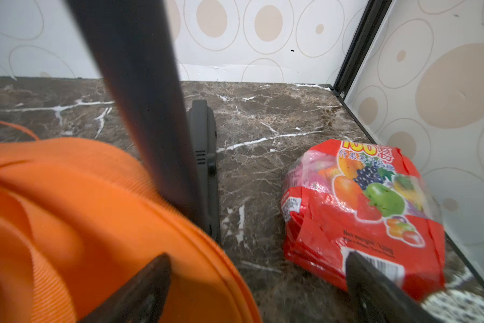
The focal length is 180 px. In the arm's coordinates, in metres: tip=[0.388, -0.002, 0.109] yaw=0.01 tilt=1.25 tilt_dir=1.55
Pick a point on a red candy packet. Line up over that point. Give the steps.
Red candy packet: pixel (360, 207)
Going straight down, the gripper lands at: (248, 298)
Error right in the image: about 0.102 m
Error up in the image: about 0.062 m
Image right, in the arm's axes = (cos(yaw), sin(yaw)) = (cos(0.01), sin(0.01)) = (1.000, 0.010)
Image up, in the arm's axes = (-sin(yaw), cos(yaw)) = (-0.010, 1.000)
Move = error right * image right + error up * image up = 0.102 * (1.000, 0.010) + 0.062 * (-0.010, 1.000) = (0.101, 0.063) m
New position = tip + move = (0.388, -0.002) + (0.101, 0.063) = (0.489, 0.061) m
Distance to move = sqrt(0.101^2 + 0.063^2) = 0.119 m
Already lined up (within 0.02 m)? 0.119 >= 0.02, so no
